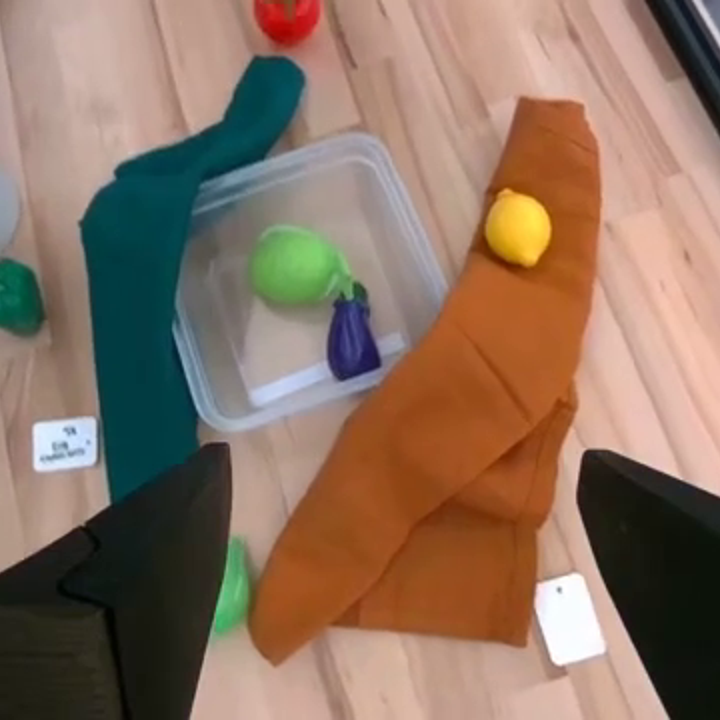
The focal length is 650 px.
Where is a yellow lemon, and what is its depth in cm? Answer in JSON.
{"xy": [519, 229], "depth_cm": 44.3}
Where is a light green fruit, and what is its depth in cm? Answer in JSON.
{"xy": [301, 277], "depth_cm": 43.8}
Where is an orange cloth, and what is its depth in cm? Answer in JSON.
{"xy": [405, 553], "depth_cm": 41.6}
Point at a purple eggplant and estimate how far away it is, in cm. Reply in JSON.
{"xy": [351, 341], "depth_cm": 43.4}
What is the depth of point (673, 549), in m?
0.083
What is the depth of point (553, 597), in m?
0.410
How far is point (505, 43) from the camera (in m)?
0.529
